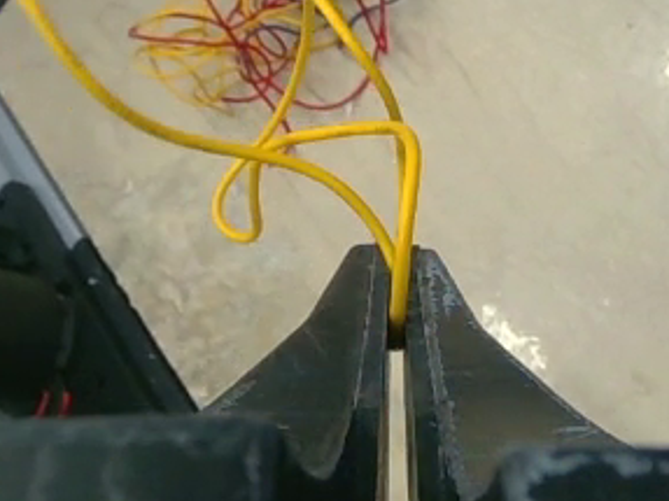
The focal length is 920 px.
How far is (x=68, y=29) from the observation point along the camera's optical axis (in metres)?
0.543

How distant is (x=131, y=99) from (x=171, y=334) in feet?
0.443

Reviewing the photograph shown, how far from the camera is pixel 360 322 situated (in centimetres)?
10.8

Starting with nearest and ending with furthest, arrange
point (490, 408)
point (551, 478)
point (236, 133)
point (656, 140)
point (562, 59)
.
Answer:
1. point (551, 478)
2. point (490, 408)
3. point (656, 140)
4. point (562, 59)
5. point (236, 133)

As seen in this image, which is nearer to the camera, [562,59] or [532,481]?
[532,481]

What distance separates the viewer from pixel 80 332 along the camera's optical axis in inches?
18.01

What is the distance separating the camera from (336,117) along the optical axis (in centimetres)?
40.3

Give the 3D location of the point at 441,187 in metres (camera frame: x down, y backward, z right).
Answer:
(-0.025, -0.363, 0.043)

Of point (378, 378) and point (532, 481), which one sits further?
point (378, 378)

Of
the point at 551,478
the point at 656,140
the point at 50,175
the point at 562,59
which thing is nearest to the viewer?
the point at 551,478

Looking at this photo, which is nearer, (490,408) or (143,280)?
(490,408)

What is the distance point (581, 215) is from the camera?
0.325m

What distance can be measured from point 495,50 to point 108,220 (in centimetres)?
22.6

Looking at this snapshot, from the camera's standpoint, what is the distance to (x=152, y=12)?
0.498 m

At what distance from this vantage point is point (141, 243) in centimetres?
46.2

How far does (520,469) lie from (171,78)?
1.517ft

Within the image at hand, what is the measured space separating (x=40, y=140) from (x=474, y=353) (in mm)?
477

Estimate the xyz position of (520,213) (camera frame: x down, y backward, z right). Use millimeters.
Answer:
(-14, -340, 70)

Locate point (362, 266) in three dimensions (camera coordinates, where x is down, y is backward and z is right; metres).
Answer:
(0.002, -0.132, 0.004)

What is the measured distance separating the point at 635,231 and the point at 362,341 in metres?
0.233

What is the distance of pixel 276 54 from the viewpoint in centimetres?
42.7

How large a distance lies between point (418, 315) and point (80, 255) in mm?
396

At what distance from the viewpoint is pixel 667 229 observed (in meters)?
0.304
